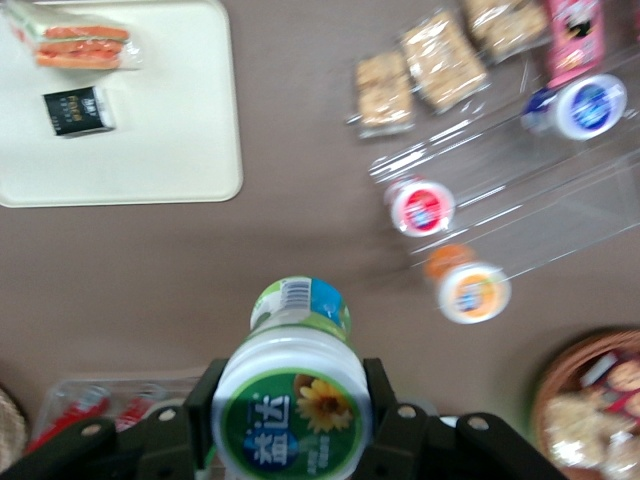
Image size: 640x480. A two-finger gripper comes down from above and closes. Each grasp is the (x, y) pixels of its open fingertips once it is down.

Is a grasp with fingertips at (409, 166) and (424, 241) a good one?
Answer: Yes

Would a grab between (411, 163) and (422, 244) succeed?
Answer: Yes

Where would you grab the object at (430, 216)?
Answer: [[391, 232], [439, 177]]

